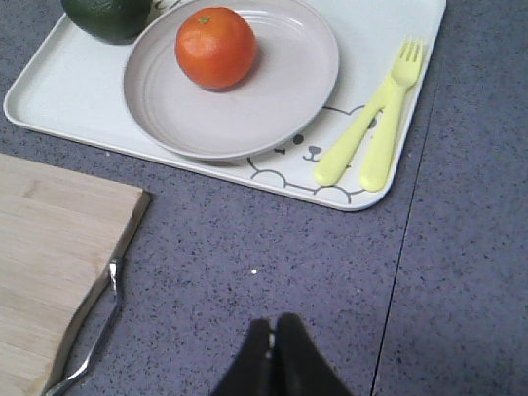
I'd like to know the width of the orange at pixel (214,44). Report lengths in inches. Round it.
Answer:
roughly 3 inches
